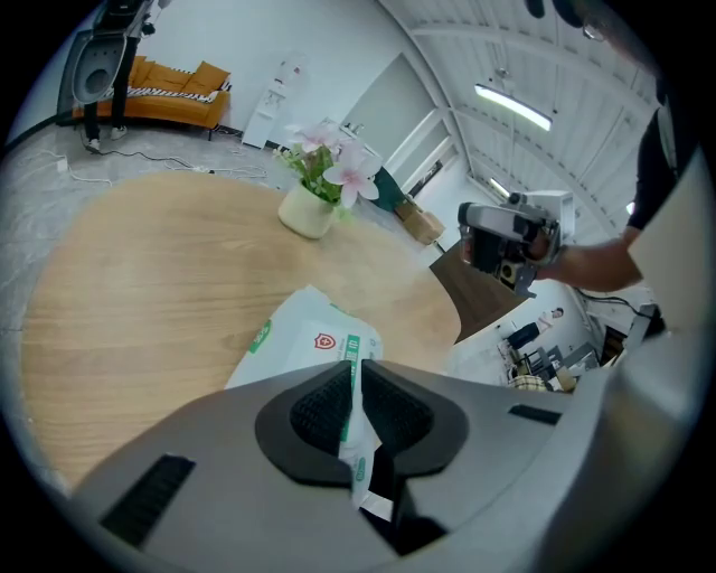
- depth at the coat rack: coat rack not visible
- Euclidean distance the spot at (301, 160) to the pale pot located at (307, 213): 89 millimetres
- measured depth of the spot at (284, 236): 266 millimetres
